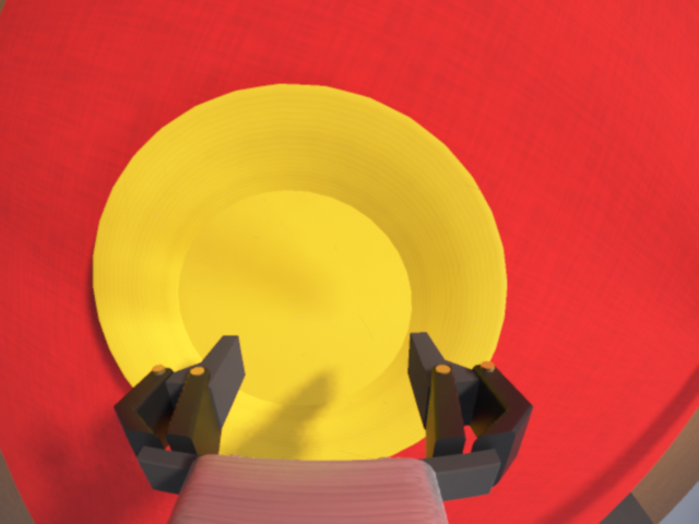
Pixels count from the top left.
**How much distance separates the camera from the plate at <300, 264> in cm? Leave out the unit.**
15.4

**Please tell me the depth of the spot at pixel <476, 263> as seen from the camera. Use cm. Leave out the unit.**
14.7

**From the spot at pixel <68, 22>, how far is the plate at <300, 264> in cm? Leave out the unit.**
18.4

**For this image, determine the depth of the spot at pixel <326, 169>. Use cm. Leave out the unit.**
13.8

**Give me the depth of the spot at pixel <68, 22>. Use cm. Leave out the unit.**
11.3

